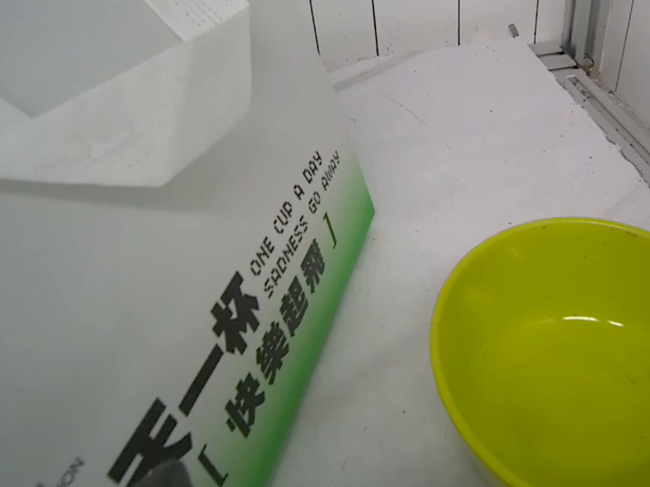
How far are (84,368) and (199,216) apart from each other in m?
0.051

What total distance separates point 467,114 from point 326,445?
245 mm

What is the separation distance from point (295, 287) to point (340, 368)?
4.3 centimetres

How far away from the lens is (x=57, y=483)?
0.136 meters

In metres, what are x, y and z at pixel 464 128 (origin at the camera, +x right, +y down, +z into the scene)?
(0.100, -0.077, 0.359)

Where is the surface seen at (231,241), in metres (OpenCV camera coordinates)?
(-0.028, -0.001, 0.186)

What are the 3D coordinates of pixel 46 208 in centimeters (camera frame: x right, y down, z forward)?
(-5.9, -0.8, 13.6)

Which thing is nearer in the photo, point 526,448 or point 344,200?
point 526,448

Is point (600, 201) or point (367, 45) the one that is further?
point (367, 45)

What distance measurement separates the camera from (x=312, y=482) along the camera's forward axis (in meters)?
0.206

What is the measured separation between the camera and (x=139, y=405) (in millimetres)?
155

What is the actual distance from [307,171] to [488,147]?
0.529 ft

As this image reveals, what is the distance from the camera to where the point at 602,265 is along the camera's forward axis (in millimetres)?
202

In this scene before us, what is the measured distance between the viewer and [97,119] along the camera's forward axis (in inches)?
5.09

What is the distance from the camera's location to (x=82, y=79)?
149mm

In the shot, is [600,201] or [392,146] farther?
[392,146]

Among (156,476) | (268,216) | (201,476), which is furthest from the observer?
(268,216)

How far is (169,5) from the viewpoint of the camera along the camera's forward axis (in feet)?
0.558

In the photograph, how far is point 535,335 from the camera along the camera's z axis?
0.694ft

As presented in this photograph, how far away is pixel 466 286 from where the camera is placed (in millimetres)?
196

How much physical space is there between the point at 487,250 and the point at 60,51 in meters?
0.144

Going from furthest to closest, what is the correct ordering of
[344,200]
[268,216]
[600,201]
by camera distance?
[600,201] > [344,200] > [268,216]

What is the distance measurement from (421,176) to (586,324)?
0.474 ft
